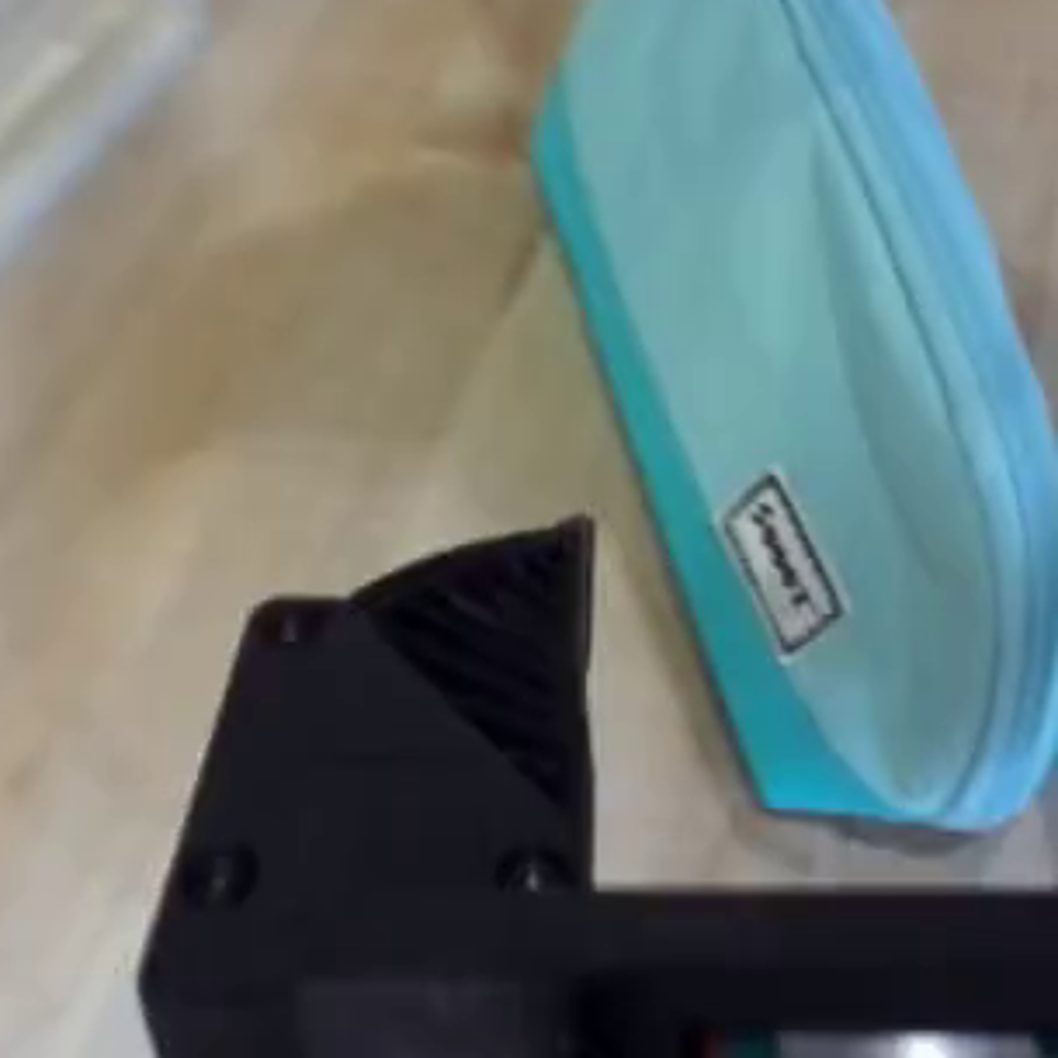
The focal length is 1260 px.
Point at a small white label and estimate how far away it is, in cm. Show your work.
Location: (764, 525)
Opposite edges: (747, 491), (818, 638)
Apparent size = sqrt((818 - 747)^2 + (638 - 491)^2) = 163 px
Real size: about 3.2 cm
Depth = focal length * real size / apparent size = 1260 * 3.2 / 163 = 24.7 cm
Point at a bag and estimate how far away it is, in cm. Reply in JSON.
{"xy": [764, 209], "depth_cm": 24.8}
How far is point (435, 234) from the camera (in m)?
0.336
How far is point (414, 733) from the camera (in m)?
0.124
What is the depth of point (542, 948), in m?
0.097
